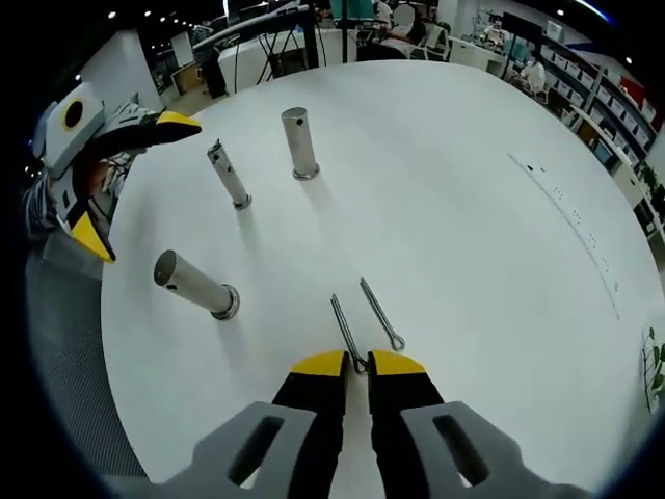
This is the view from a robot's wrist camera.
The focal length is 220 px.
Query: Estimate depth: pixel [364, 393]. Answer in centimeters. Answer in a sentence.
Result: In this image, the depth of pixel [364, 393] is roughly 11.3 cm.
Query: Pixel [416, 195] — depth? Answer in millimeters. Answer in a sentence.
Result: Relative to the camera, pixel [416, 195] sits at a depth of 181 mm.
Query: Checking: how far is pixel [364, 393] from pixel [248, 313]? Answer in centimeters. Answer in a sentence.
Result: A straight line from pixel [364, 393] to pixel [248, 313] would be 9.2 cm long.
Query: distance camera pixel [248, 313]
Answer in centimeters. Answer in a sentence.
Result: The distance from the camera to pixel [248, 313] is 13.8 cm.
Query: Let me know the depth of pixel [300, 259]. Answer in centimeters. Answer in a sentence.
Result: Seen from the camera, pixel [300, 259] lies at a depth of 15.6 cm.
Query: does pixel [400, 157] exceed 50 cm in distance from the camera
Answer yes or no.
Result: No
